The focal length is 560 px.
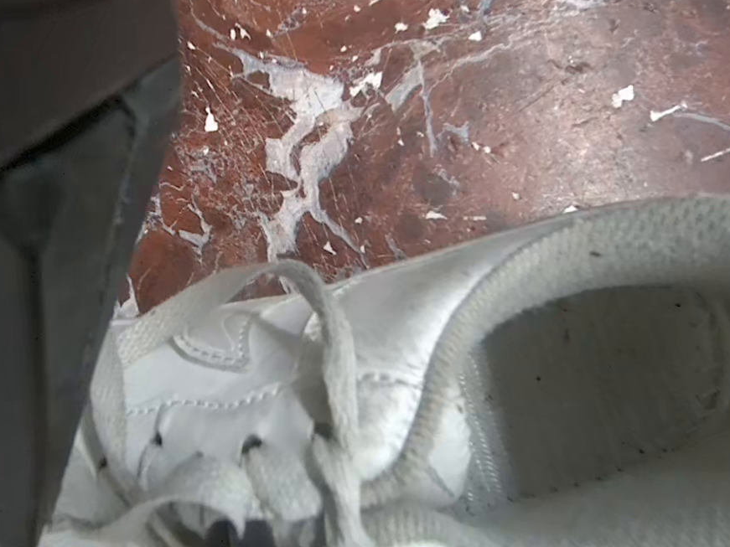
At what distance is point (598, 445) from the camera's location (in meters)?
0.18

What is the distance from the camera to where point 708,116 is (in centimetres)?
21.6

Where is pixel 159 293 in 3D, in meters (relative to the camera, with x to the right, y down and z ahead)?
(-0.075, 0.007, 0.195)

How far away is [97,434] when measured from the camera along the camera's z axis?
11.7 centimetres

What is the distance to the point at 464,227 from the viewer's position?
0.678 ft

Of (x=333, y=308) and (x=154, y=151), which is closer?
(x=154, y=151)

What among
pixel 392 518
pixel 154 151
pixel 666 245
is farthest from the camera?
pixel 666 245

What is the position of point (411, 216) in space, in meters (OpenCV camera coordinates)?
(0.014, -0.019, 0.205)

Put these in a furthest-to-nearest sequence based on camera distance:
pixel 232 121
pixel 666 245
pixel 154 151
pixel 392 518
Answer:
pixel 232 121
pixel 666 245
pixel 392 518
pixel 154 151

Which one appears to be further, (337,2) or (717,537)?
(337,2)

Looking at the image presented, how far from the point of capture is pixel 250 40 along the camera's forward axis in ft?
0.66

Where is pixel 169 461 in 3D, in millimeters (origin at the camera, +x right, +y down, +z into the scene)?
(-40, 36, 112)

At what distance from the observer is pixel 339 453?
0.319 feet

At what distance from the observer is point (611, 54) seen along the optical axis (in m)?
0.21

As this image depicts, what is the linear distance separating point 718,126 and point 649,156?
0.02 meters

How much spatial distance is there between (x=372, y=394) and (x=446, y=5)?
155mm

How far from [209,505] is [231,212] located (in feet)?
0.38

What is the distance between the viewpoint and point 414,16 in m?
0.21

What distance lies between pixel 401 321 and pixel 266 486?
0.122ft

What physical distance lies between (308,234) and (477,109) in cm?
7.2

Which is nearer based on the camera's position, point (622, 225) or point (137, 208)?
point (137, 208)

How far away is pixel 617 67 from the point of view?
0.699ft
